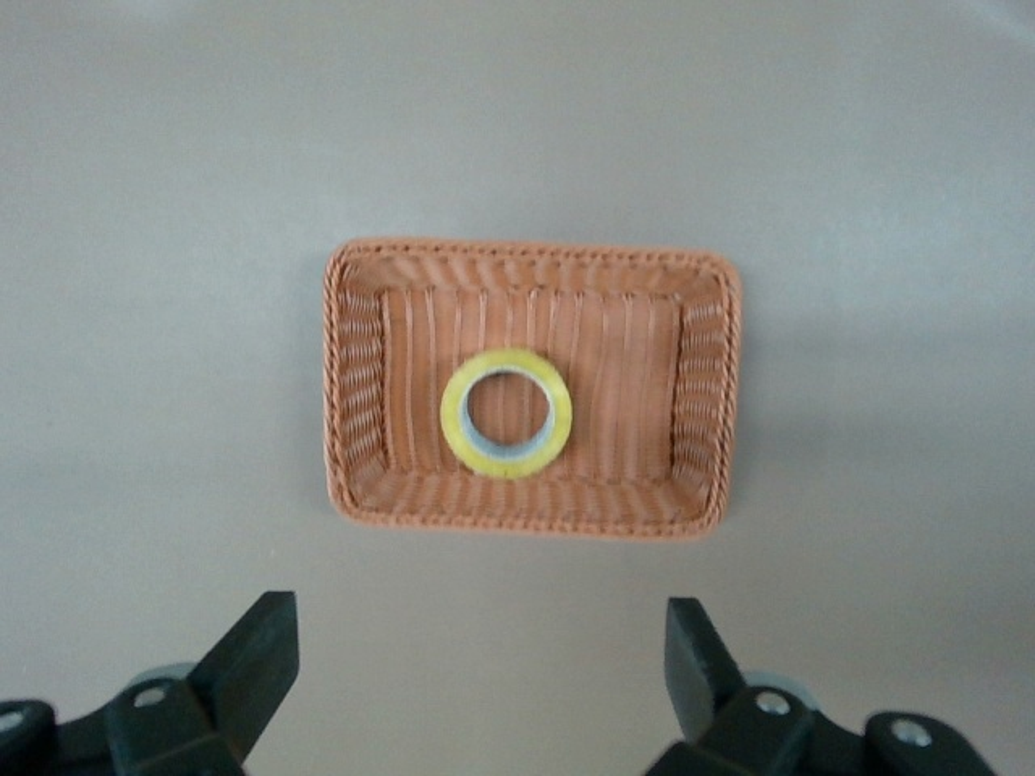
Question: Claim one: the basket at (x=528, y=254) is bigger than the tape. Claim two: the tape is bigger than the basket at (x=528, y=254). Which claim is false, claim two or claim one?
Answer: claim two

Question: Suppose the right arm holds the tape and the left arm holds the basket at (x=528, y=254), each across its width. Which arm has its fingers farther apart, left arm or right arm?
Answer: left arm

